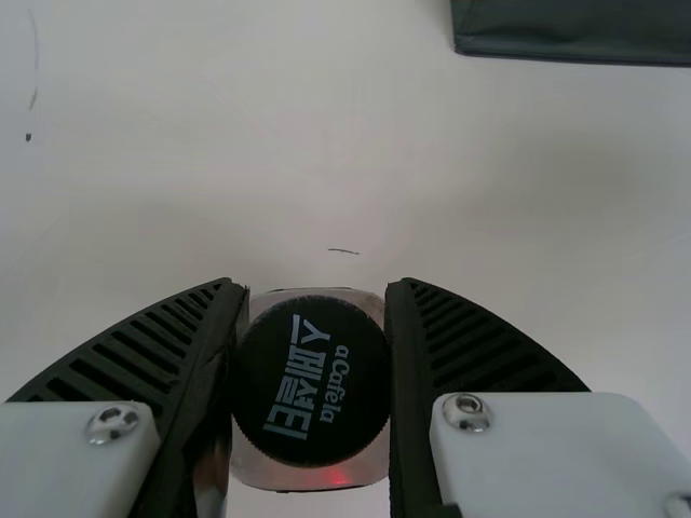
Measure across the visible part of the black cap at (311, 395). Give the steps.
Actual size ≈ 3.9 cm
Endpoints: (311, 296), (311, 466)
Size in pixels = 466 − 296 = 170 px
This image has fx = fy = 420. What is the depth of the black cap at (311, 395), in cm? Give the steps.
Distance = focal length × actual size ÷ size in pixels = 420 × 3.9 ÷ 170 = 9.6 cm
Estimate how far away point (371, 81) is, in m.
0.37
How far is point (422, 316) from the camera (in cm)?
10.5
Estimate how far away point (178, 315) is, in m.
0.10
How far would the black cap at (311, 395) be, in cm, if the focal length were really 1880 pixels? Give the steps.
Distance = focal length × actual size ÷ size in pixels = 1880 × 3.9 ÷ 170 = 43.1 cm
